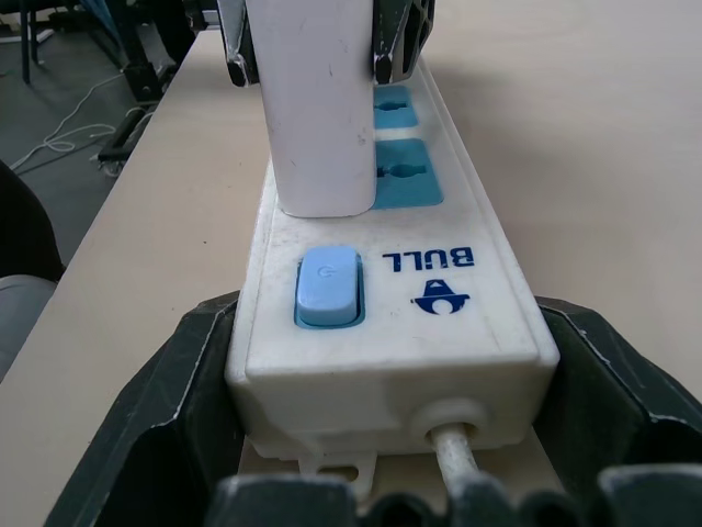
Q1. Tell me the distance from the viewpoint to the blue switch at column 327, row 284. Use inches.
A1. 3.1 inches.

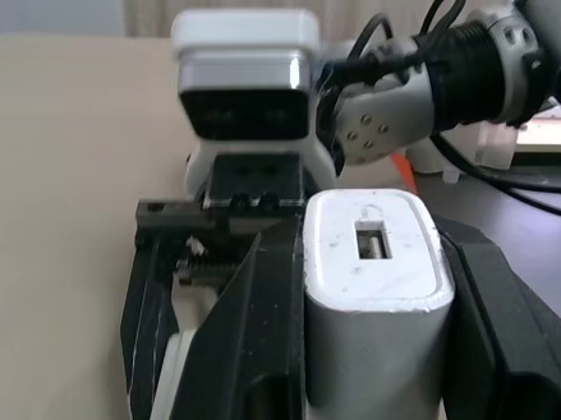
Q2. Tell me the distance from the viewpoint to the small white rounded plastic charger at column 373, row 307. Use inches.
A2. 2.8 inches.

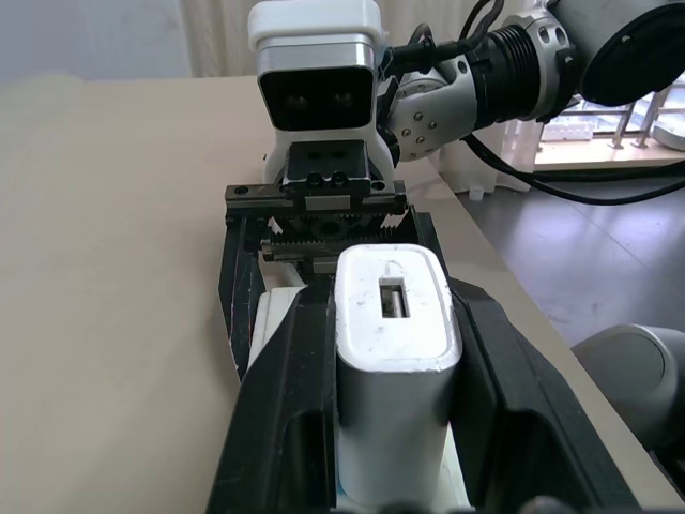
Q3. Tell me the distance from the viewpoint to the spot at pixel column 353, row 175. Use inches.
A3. 7.0 inches.

